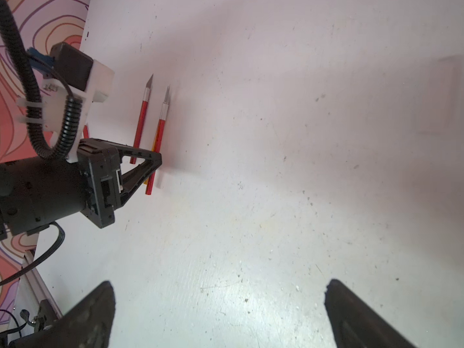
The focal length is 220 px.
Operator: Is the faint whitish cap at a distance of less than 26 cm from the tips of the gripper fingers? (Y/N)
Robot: Y
